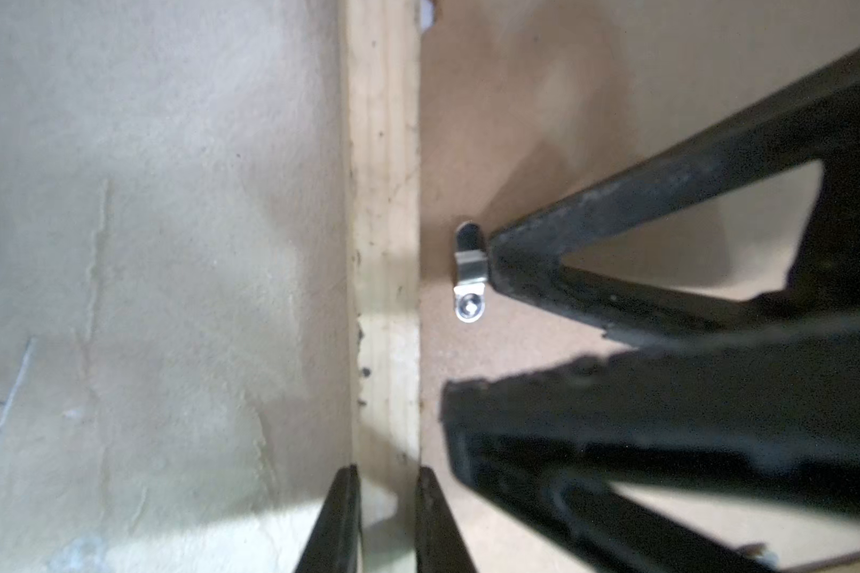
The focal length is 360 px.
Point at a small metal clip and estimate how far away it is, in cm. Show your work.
Position in the image: (469, 275)
Opposite edges: (471, 222), (471, 322)
Span in the image = 322 - 222 = 100 px
Actual span ~ 2.6 cm
Distance = focal length * actual span / span in the image = 360 * 2.6 / 100 = 9.4 cm
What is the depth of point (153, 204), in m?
0.084
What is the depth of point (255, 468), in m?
0.100
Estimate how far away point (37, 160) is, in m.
0.079
